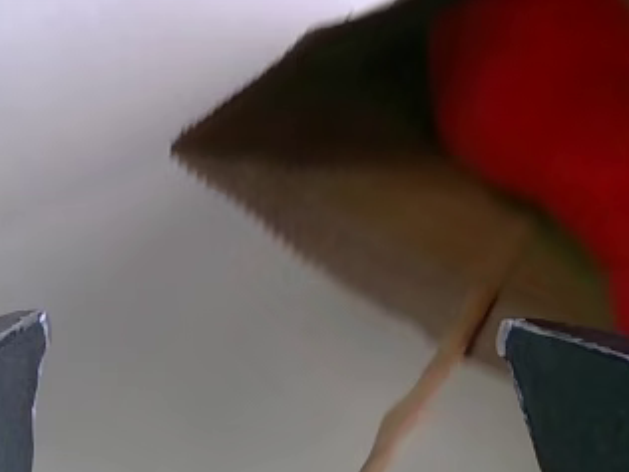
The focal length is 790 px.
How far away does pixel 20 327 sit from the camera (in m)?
0.089

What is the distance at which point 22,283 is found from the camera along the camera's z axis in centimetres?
21.5

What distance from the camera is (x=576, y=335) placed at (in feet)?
0.311

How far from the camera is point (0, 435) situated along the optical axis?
7.7cm

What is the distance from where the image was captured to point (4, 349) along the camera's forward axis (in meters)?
0.082

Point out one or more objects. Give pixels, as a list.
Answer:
- string handle (375, 463)
- red toy (606, 152)
